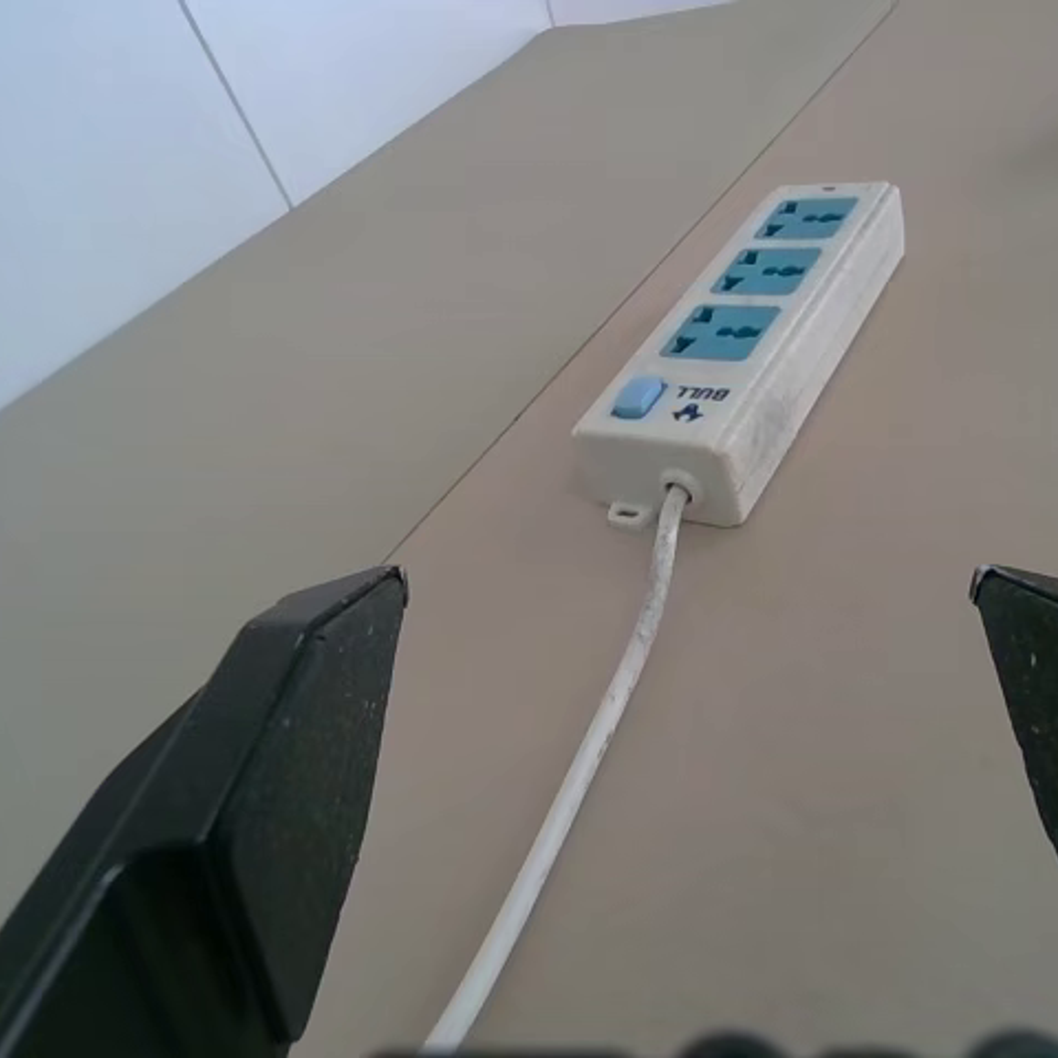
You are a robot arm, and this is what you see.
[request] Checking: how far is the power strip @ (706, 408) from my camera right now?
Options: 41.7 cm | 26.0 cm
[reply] 26.0 cm
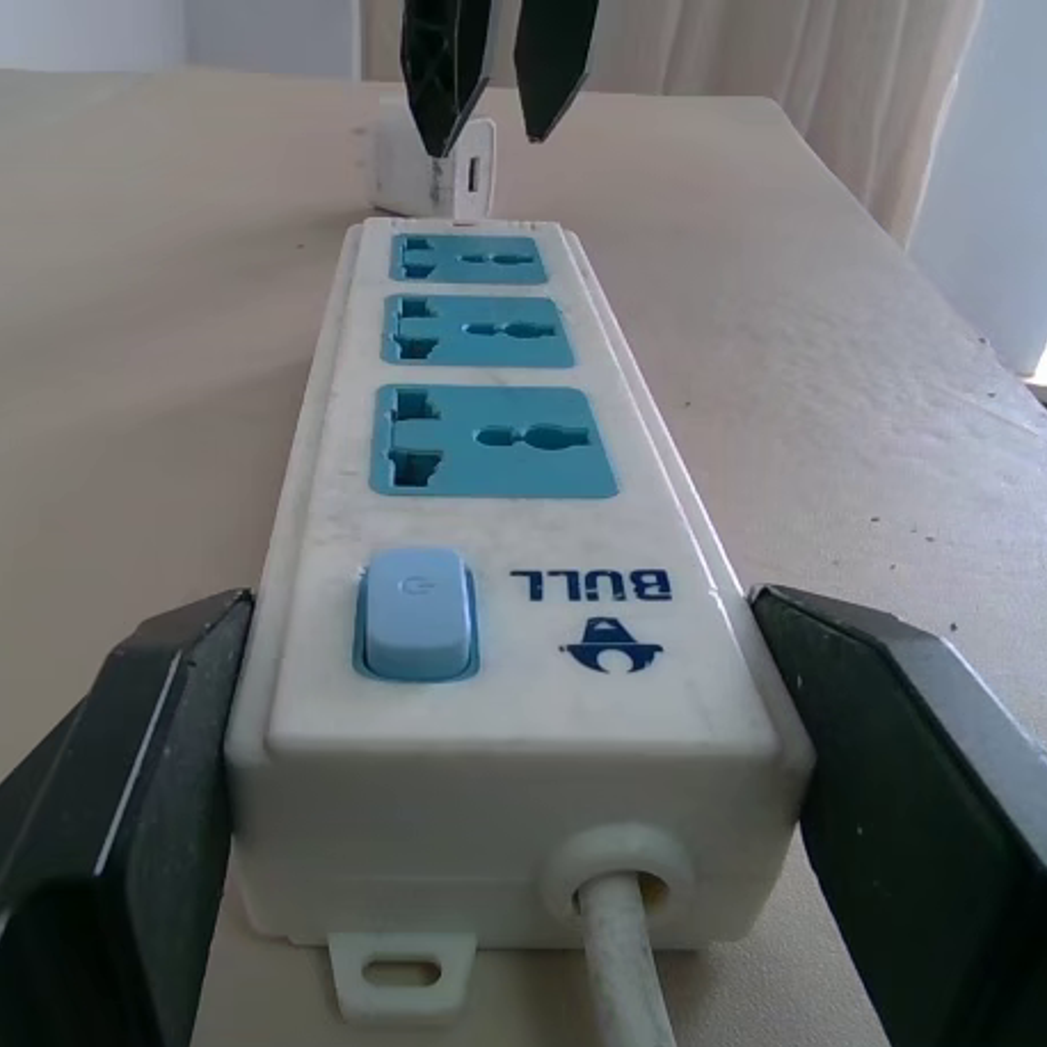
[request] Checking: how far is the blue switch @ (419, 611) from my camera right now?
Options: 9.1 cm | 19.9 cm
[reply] 9.1 cm
